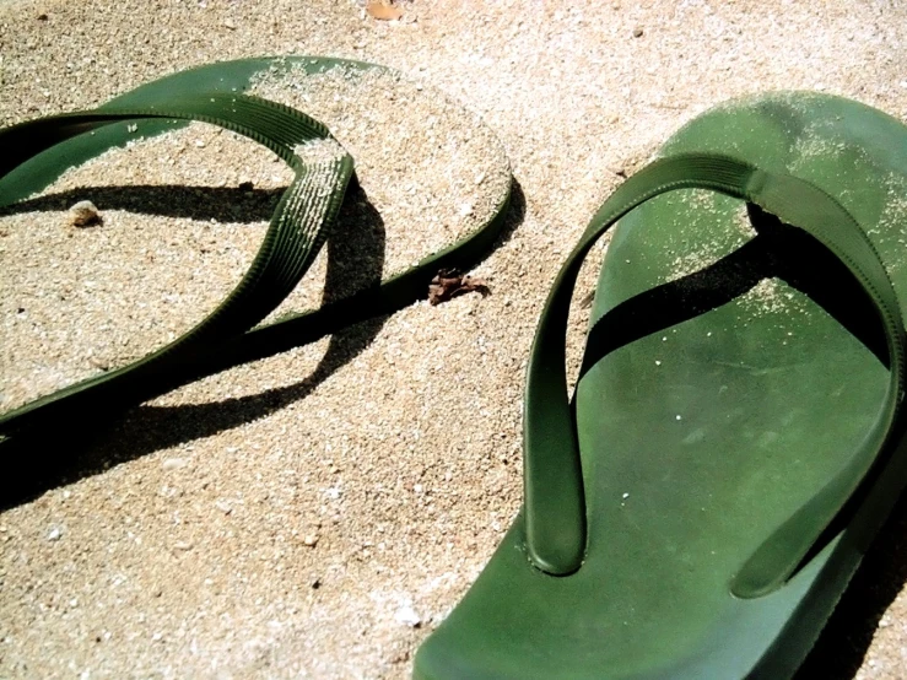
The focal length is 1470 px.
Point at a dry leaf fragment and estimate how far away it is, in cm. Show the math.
Pixel: (454, 286)
Endpoints: (428, 289), (485, 284)
Size in pixels = √((485 - 428)² + (289 - 284)²) = 57 px
True size ≈ 1.9 cm
Depth = focal length × true size / size in pixels = 1470 × 1.9 / 57 = 49.0 cm
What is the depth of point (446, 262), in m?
0.494
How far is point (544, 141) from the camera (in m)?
0.544
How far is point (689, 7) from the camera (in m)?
0.586
